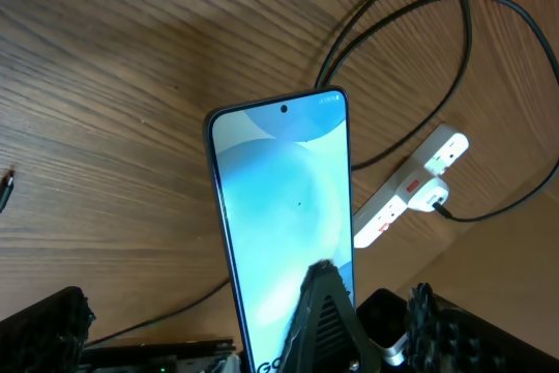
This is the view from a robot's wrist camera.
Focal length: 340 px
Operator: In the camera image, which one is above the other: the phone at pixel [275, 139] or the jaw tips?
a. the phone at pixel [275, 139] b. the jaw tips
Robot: a.
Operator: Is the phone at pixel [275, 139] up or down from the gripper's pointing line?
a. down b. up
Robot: b.
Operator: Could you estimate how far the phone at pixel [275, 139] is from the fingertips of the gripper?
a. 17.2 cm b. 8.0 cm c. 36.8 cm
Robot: b.
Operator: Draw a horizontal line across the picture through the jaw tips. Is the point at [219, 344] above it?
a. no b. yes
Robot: a.
